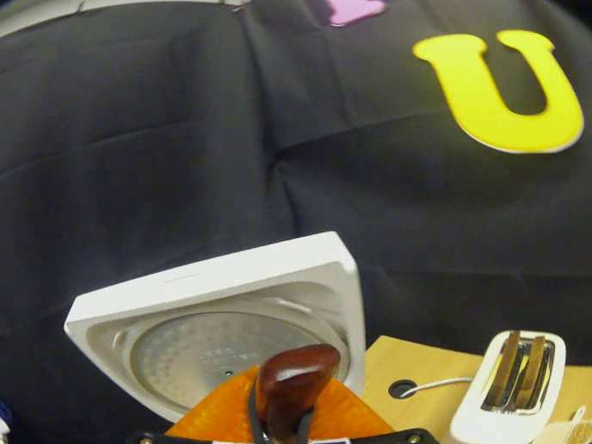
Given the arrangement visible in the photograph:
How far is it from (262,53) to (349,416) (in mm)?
826

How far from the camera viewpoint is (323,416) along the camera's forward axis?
0.274ft

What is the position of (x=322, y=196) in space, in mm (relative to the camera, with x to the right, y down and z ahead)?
(65, -71, 675)

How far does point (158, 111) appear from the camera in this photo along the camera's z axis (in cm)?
72.1

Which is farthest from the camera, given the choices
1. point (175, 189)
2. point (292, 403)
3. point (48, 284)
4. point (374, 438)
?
point (175, 189)

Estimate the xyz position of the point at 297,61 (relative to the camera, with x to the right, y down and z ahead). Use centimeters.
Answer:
(1.2, -46.8, 59.6)

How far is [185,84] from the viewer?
0.75m

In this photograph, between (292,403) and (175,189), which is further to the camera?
(175,189)

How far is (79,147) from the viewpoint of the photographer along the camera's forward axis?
1.877ft

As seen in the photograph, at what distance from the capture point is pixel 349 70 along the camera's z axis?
0.55 m

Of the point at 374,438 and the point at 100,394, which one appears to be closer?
the point at 374,438

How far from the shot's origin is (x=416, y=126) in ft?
1.73

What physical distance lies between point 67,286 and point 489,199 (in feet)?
3.54

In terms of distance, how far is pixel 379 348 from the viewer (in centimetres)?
58.0

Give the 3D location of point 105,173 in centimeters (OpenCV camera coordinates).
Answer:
(-53.0, -17.3, 63.6)

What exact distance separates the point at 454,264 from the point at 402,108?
0.41 m

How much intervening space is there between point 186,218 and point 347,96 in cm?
60.2

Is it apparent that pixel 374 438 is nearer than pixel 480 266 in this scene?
Yes

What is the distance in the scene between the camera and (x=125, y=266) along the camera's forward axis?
2.226ft

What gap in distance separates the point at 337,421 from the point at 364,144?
1.982ft

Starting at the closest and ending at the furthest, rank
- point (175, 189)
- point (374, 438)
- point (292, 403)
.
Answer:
point (374, 438) → point (292, 403) → point (175, 189)

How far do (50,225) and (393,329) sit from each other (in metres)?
1.00

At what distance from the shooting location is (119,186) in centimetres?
66.6
